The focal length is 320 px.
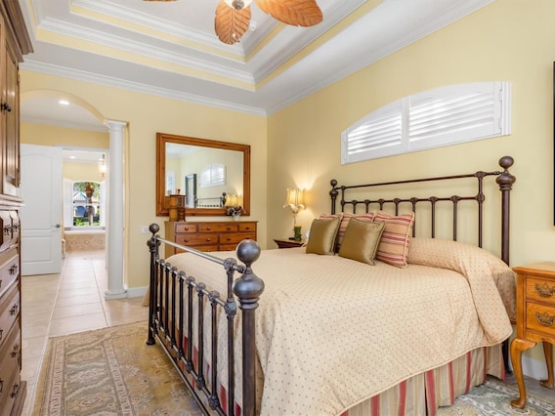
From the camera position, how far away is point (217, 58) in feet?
13.1

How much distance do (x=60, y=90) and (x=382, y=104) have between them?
3.74m

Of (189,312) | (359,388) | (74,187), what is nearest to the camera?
(359,388)

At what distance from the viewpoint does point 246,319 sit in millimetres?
1244

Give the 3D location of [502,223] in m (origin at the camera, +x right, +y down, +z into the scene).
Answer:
(1.63, 0.11, 2.29)

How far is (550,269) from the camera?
1758 mm

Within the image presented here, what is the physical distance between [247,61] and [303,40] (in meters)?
0.99

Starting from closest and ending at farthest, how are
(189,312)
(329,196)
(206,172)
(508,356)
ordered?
(189,312), (508,356), (329,196), (206,172)

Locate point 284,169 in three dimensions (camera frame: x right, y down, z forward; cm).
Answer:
(11, -59, 492)

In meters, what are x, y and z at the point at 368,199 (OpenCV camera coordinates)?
(0.99, -0.09, 3.44)

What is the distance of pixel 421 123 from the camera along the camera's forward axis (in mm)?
2913

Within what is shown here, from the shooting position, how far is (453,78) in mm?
2676

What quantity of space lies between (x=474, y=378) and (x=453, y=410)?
34cm

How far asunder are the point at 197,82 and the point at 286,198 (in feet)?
6.42

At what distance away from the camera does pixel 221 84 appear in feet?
14.1

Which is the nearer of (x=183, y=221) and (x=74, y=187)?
(x=183, y=221)

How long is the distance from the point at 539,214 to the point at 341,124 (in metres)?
2.23

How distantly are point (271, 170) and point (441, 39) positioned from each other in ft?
10.1

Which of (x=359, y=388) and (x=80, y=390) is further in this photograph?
(x=80, y=390)

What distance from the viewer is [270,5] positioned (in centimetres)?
211

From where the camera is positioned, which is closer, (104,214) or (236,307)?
(236,307)

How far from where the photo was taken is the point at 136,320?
3384 millimetres

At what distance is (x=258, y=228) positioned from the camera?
5280 millimetres
